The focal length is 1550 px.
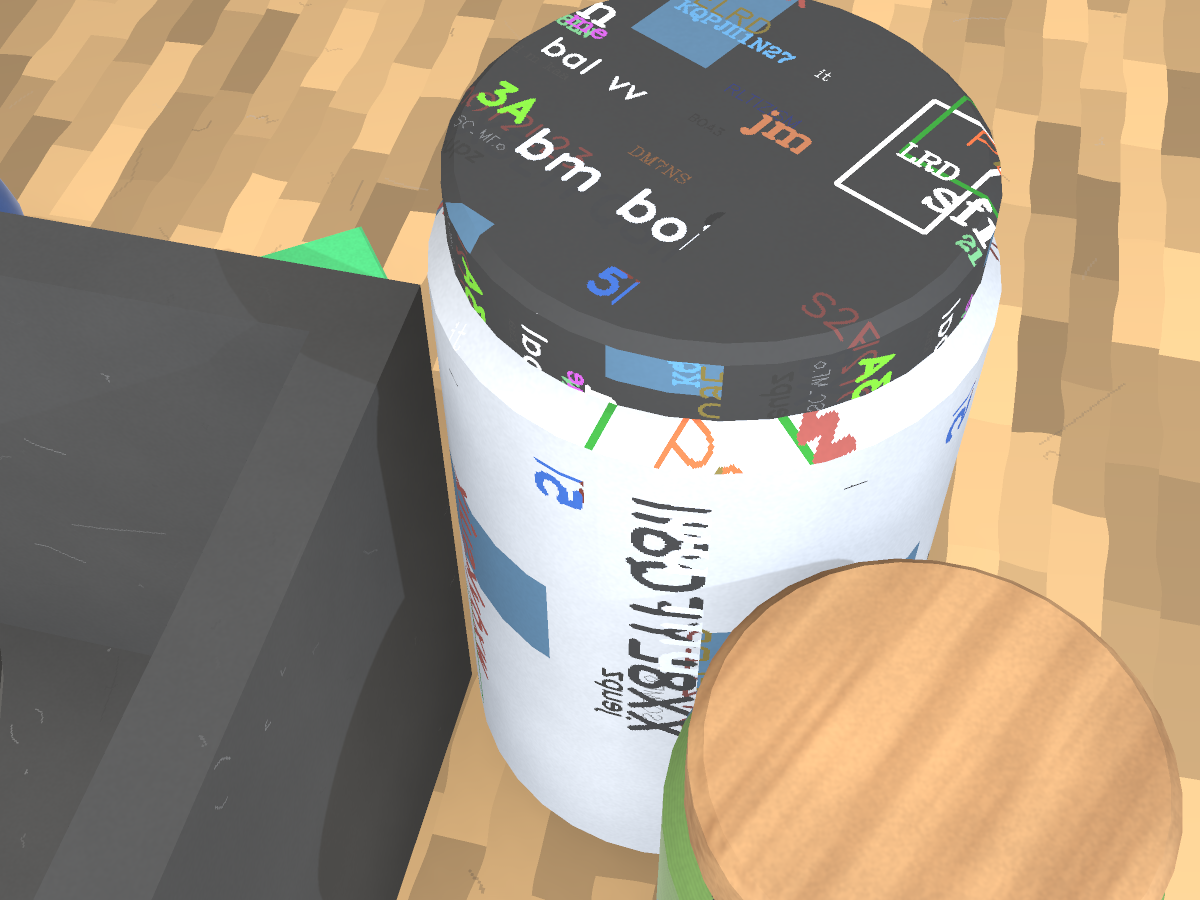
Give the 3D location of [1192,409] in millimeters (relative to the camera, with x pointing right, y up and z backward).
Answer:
(146, 10, -382)

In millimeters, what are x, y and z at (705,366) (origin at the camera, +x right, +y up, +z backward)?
(13, 11, -196)

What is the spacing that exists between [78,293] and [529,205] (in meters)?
0.079

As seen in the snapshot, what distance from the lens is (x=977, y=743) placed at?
203 millimetres

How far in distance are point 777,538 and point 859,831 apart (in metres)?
0.044

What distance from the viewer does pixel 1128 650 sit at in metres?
0.339

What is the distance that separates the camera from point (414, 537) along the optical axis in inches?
10.51

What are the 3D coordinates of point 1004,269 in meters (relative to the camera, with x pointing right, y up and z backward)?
(0.108, 0.048, -0.412)

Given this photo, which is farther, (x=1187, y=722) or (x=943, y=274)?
(x=1187, y=722)

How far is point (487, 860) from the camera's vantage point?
310 millimetres

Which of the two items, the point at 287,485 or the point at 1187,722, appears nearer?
the point at 287,485

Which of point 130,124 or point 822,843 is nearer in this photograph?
point 822,843

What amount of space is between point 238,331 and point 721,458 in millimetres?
82

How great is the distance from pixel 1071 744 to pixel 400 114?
0.309 metres

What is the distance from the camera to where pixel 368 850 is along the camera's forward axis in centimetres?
27.5

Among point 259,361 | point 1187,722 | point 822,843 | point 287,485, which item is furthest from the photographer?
point 1187,722

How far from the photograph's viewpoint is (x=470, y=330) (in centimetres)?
22.0

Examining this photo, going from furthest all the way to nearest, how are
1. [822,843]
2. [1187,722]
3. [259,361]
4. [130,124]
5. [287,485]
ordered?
1. [130,124]
2. [1187,722]
3. [259,361]
4. [287,485]
5. [822,843]

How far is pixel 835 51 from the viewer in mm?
232

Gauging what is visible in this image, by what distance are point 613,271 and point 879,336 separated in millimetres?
35

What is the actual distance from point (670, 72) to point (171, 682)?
0.112 meters

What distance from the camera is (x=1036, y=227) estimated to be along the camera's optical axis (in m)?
0.422

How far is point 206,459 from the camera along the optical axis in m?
0.270
